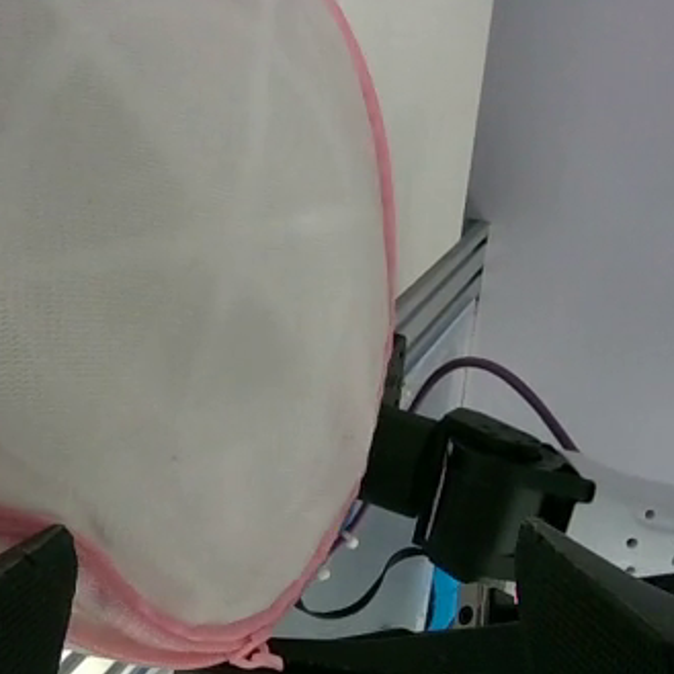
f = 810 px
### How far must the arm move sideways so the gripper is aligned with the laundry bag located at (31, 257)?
left by 4.9 centimetres

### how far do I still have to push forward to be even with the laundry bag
around 4.4 centimetres

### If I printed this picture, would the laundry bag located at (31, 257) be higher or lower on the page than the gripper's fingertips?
higher

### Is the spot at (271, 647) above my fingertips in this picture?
no

